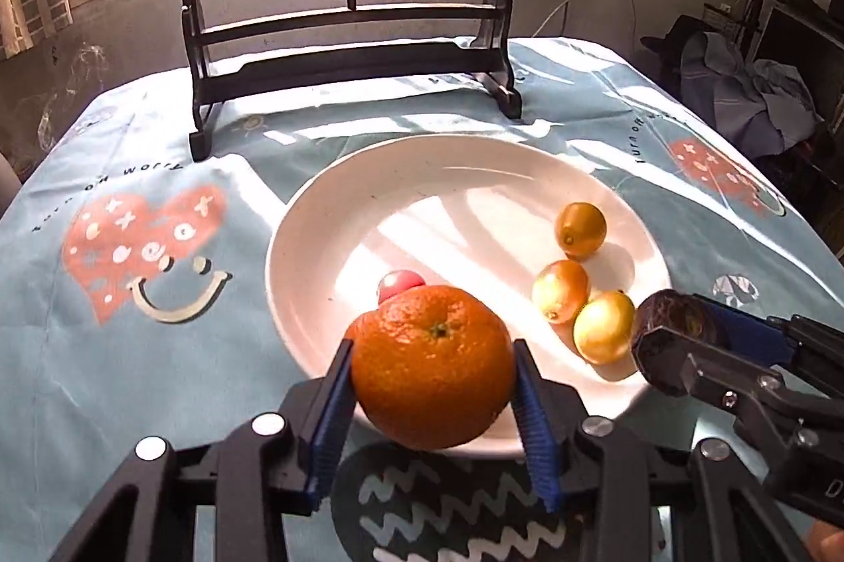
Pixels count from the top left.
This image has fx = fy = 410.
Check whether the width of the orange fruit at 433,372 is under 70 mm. yes
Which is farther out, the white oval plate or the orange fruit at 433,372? the white oval plate
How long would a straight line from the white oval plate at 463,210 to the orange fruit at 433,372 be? 227 mm
